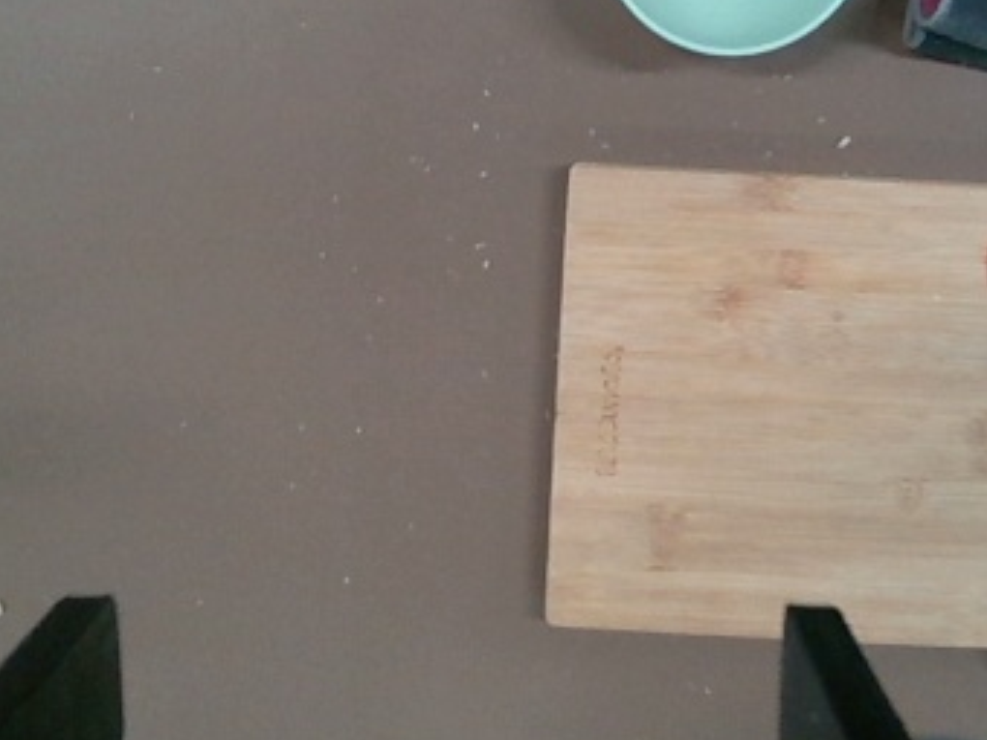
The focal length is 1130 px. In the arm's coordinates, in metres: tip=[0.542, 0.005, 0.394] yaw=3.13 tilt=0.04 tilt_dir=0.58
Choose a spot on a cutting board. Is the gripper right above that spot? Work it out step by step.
Cutting board: at (820, 393)
Where the gripper would land: (529, 235)
Error right in the image ~ 0.141 m
Error up in the image ~ -0.078 m
Image right, in the arm's axes = (cos(yaw), sin(yaw)) = (cos(3.13), sin(3.13)) = (-1.000, 0.012)
Image up, in the arm's axes = (-sin(yaw), cos(yaw)) = (-0.012, -1.000)
Move = error right * image right + error up * image up = 0.141 * (-1.000, 0.012) + (-0.078) * (-0.012, -1.000) = (-0.140, 0.080) m
Target = tip + move = (0.542, 0.005) + (-0.140, 0.080) = (0.402, 0.085) m
Length of the move = sqrt((-0.140)**2 + 0.080**2) = 0.161 m
Lined up (within 0.02 m)? 0.161 >= 0.02, so no
